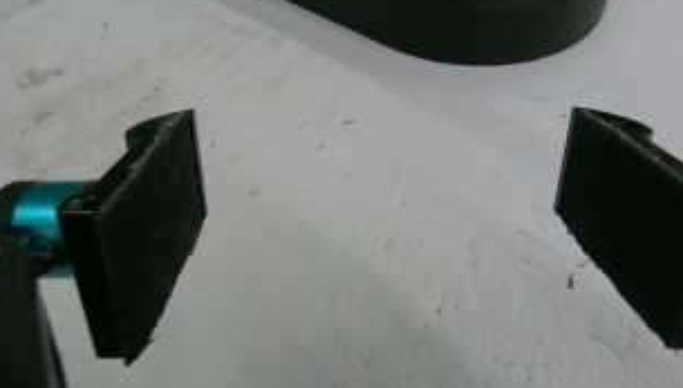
Which is nearer to the camera, would you say: the spot at column 520, row 126 or the spot at column 444, row 303? Answer in a sentence.
Answer:
Comparing how far the spot at column 520, row 126 and the spot at column 444, row 303 are from the camera, the nearer is the spot at column 444, row 303.
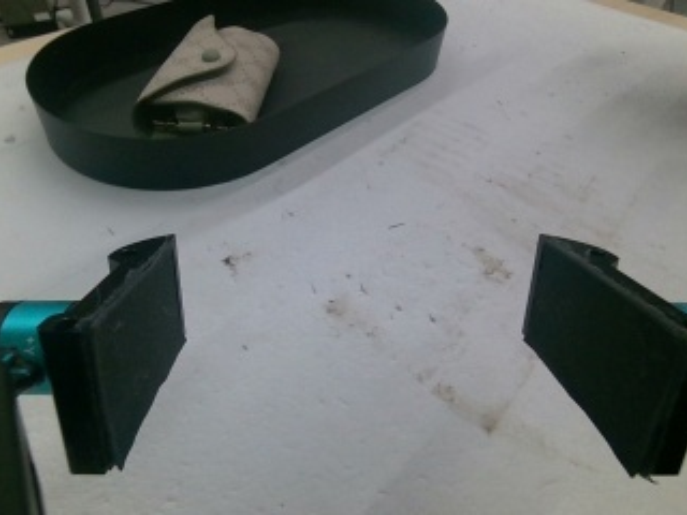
Which is nearer to the camera, would you say: the spot at column 37, row 413 or the spot at column 615, row 423? Answer in a sentence.
Answer:
Comparing how far the spot at column 37, row 413 and the spot at column 615, row 423 are from the camera, the nearer is the spot at column 615, row 423.
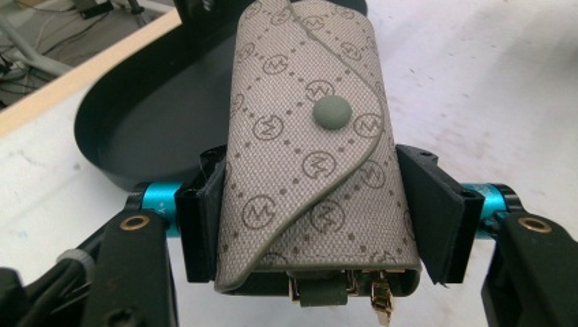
Which is nearer to the camera, would you say: the spot at column 322, row 89 or the spot at column 509, row 23? Answer in a sentence.
Answer:
Comparing how far the spot at column 322, row 89 and the spot at column 509, row 23 are from the camera, the nearer is the spot at column 322, row 89.
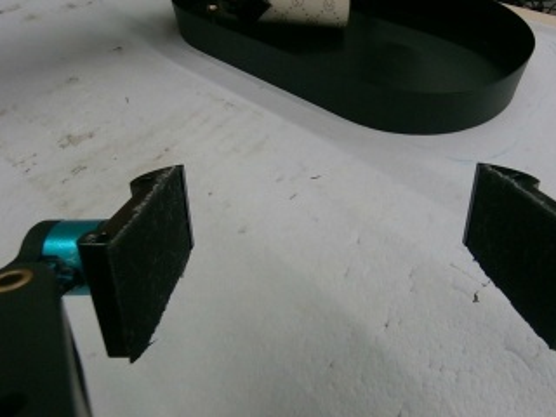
Which is nearer to the camera, would you say: the spot at column 428, row 282 or the spot at column 344, row 200? Answer in a sentence.
Answer:
Comparing how far the spot at column 428, row 282 and the spot at column 344, row 200 are from the camera, the nearer is the spot at column 428, row 282.
